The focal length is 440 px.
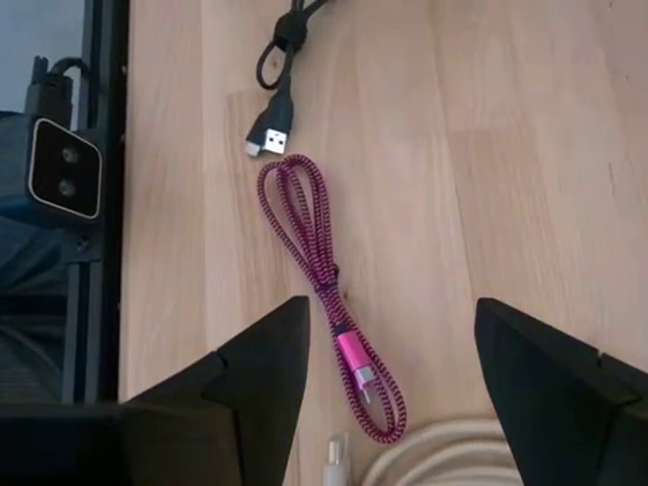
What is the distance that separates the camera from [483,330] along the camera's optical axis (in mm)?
99

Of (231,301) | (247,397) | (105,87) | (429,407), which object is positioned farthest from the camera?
(105,87)

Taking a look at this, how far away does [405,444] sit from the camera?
212 mm

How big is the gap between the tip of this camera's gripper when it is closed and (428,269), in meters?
0.125

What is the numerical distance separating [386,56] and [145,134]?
0.152 m

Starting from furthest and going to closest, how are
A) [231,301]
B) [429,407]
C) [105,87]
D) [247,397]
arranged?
1. [105,87]
2. [231,301]
3. [429,407]
4. [247,397]

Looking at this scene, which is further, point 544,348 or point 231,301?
point 231,301

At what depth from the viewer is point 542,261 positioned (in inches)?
8.63

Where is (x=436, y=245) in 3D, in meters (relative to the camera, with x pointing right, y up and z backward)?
(0.060, -0.001, -0.230)

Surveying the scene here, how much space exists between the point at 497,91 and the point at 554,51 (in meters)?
0.041

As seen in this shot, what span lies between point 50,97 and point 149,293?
0.116 m

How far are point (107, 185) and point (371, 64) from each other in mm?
168

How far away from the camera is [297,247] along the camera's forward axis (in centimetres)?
24.1

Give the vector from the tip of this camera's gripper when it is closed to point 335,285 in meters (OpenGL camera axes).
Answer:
(-0.012, -0.004, -0.121)

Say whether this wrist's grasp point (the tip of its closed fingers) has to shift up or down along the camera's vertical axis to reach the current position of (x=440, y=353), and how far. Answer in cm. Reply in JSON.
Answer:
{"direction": "down", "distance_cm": 3.7}

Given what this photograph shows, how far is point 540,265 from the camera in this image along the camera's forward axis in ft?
0.719

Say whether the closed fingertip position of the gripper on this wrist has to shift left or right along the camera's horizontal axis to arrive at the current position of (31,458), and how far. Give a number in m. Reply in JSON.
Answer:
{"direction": "left", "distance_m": 0.042}

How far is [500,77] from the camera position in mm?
244

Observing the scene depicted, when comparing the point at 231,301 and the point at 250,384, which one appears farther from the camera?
the point at 231,301

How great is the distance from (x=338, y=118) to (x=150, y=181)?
116 mm

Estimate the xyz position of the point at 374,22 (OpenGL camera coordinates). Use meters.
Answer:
(0.031, 0.134, -0.264)

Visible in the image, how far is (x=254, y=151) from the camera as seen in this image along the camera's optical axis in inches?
10.04

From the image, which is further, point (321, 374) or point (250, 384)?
point (321, 374)

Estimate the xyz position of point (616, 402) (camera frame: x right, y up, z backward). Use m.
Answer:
(0.040, -0.022, -0.057)

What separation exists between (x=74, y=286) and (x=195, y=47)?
159mm

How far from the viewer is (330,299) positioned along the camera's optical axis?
0.226 metres

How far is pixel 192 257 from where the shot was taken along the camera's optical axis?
25.0 cm
